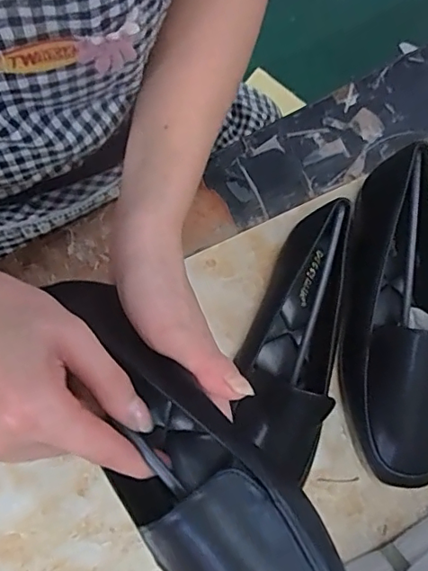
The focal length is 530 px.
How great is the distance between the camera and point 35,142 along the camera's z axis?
30.6cm

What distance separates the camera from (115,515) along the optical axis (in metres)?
0.398

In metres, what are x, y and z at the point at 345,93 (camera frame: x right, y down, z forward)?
(0.119, -0.174, 0.488)

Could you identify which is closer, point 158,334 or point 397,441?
point 158,334

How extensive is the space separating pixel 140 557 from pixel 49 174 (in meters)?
0.285

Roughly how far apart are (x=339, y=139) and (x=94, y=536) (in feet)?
1.263

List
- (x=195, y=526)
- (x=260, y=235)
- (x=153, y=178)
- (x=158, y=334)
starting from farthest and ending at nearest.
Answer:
1. (x=260, y=235)
2. (x=153, y=178)
3. (x=158, y=334)
4. (x=195, y=526)

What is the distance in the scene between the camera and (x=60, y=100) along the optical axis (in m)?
0.297

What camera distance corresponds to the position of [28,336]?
238mm

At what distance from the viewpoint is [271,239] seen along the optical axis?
1.467 ft

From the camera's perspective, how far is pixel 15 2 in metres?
0.216

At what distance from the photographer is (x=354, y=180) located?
46.7 centimetres

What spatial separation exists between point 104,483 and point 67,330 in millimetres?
197

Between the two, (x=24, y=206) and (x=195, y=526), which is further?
(x=24, y=206)

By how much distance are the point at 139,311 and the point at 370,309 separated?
0.649ft

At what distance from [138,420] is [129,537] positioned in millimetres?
183

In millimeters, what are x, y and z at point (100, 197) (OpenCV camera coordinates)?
(-95, -74, 446)

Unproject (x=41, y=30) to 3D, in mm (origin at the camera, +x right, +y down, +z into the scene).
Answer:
(-77, -114, 238)

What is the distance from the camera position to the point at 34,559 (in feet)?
1.276

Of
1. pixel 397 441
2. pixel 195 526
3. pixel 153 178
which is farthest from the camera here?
pixel 397 441

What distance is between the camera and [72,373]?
0.253 m

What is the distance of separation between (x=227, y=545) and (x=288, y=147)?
1.115 feet
